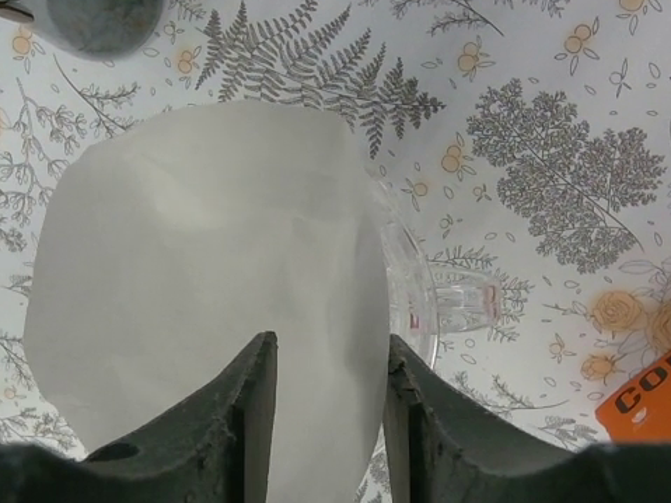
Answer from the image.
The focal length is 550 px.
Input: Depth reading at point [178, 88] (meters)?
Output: 0.364
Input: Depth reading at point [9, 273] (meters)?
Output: 0.409
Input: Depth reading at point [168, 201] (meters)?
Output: 0.143
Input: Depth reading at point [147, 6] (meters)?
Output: 0.354
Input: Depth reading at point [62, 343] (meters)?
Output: 0.147
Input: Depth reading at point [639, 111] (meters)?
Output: 0.324
